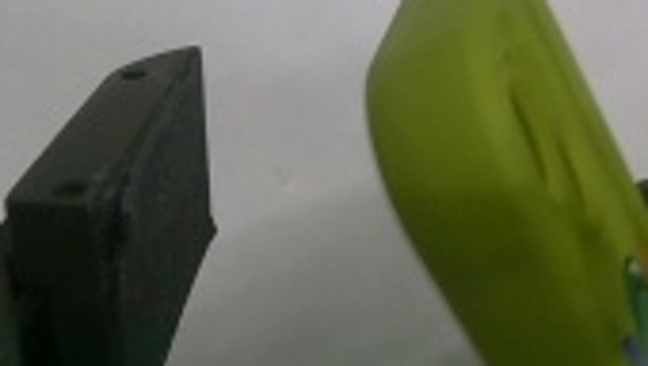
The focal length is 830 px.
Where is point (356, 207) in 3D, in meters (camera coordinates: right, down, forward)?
(0.008, 0.006, 0.210)

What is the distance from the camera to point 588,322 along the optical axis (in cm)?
8.8

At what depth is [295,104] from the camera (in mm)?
214

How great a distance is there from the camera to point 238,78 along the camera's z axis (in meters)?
0.209

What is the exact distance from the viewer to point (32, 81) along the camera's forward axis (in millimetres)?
186

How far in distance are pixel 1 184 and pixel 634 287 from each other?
0.128 metres

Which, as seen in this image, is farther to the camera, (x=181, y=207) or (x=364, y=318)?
(x=364, y=318)

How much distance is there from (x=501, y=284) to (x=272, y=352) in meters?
0.109

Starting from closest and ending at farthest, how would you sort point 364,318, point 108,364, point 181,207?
point 108,364 → point 181,207 → point 364,318

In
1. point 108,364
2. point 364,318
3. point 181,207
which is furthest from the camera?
point 364,318

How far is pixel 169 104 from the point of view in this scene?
9.5 centimetres

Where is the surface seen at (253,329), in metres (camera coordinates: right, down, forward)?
(-0.015, 0.032, 0.188)

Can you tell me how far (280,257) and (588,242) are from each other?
111mm

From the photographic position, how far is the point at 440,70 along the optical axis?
0.086 m

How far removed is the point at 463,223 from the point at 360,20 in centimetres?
15.7

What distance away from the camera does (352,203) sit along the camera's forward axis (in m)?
0.210

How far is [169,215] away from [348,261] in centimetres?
11.3

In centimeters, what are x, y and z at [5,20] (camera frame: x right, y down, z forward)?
(-7.2, -3.7, 18.8)

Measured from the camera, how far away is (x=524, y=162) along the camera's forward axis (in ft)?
0.271

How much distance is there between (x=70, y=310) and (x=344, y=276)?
12.8 cm

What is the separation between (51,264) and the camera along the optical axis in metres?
0.077

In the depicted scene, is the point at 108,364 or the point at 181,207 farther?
the point at 181,207
